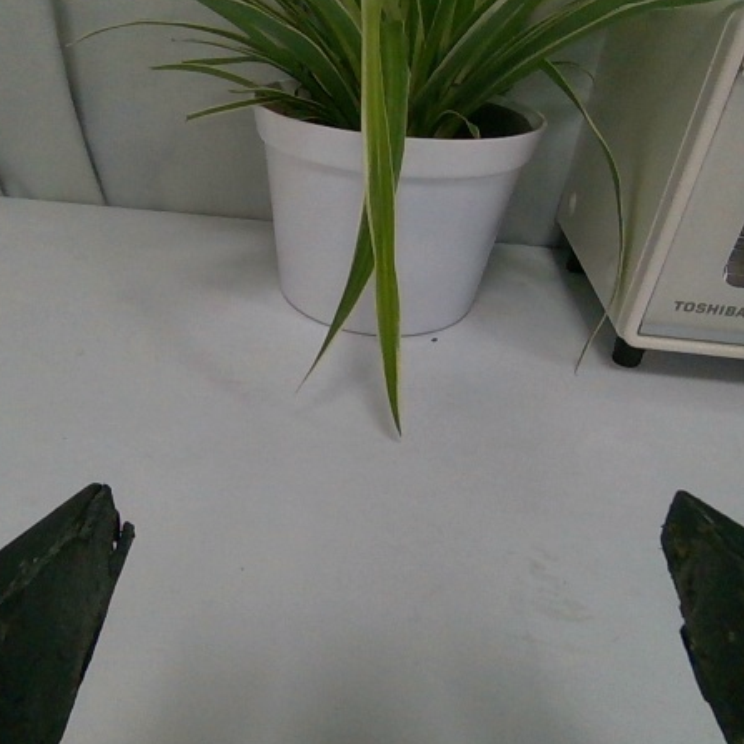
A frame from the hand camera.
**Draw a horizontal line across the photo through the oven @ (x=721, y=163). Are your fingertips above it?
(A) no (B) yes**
(A)

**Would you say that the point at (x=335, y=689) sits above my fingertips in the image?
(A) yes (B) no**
(B)

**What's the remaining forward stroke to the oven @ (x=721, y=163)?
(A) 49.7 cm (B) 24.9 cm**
(B)

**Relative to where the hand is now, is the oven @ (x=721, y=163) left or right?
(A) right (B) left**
(A)

